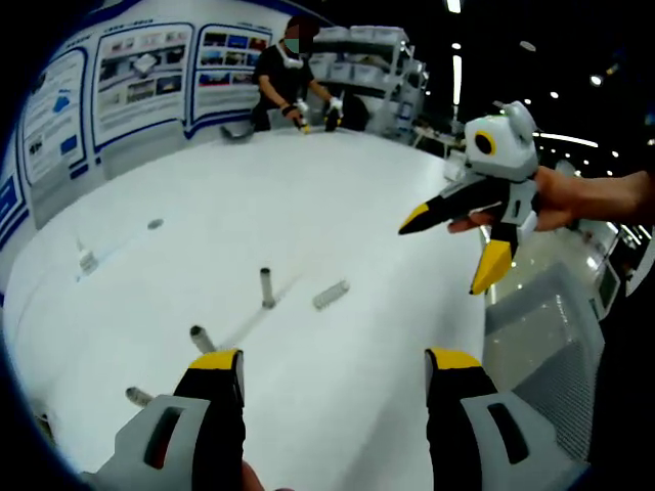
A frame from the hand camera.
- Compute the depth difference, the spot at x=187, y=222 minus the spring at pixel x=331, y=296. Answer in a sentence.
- From the camera, the spot at x=187, y=222 is more distant than the spring at pixel x=331, y=296 by 84 millimetres.
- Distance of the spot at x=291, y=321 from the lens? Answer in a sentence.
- In this image, the depth of the spot at x=291, y=321 is roughly 239 millimetres.
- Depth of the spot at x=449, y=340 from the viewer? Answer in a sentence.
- Along the camera's viewing axis, the spot at x=449, y=340 is 240 millimetres out.
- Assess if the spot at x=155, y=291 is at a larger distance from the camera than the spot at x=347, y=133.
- No
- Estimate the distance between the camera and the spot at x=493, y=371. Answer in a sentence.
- The photo places the spot at x=493, y=371 at a depth of 268 millimetres.
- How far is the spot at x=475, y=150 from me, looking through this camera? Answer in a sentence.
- The photo places the spot at x=475, y=150 at a depth of 175 millimetres.
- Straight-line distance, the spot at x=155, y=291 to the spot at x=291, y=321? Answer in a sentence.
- The distance from the spot at x=155, y=291 to the spot at x=291, y=321 is 200 millimetres.
